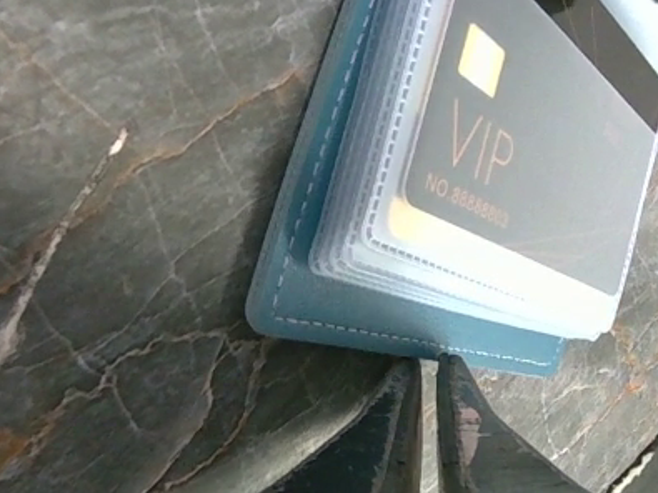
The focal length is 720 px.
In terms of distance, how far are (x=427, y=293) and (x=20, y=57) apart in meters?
0.073

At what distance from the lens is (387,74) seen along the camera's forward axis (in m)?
0.109

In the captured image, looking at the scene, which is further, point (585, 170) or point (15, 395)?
point (585, 170)

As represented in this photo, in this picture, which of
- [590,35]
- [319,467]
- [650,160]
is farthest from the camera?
[650,160]

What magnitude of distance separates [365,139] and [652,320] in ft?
0.551

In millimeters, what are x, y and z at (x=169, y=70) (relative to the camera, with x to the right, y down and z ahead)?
(-20, -23, 99)

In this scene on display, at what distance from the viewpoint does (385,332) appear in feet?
0.445

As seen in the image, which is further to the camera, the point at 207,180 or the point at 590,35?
the point at 590,35

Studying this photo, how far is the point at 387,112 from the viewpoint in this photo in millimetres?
108

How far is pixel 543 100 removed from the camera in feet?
0.429

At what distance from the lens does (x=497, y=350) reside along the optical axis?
0.165 meters

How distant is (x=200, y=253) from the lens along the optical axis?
11.0cm

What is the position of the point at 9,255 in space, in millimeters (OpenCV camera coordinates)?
(-38, 1, 93)

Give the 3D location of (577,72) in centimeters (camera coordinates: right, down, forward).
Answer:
(4.9, -3.4, 13.7)

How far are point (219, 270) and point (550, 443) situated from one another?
0.137 metres

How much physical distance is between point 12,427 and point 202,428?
0.030 m

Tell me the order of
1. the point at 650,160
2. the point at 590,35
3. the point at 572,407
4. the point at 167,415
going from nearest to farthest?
the point at 167,415 < the point at 590,35 < the point at 650,160 < the point at 572,407

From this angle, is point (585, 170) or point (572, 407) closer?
point (585, 170)

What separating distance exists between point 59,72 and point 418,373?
0.269 ft

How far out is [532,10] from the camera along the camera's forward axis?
124mm

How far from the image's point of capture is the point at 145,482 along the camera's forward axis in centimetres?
11.5

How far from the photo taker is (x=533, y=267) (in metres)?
0.138
